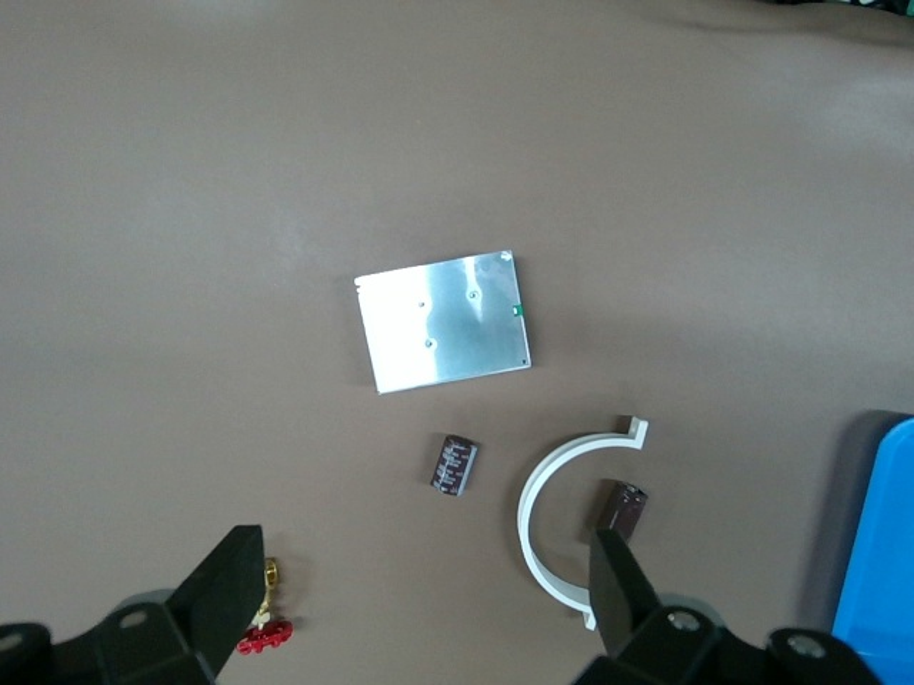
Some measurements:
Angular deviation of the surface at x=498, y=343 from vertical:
88 deg
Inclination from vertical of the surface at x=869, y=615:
89 deg
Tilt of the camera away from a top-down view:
6 deg
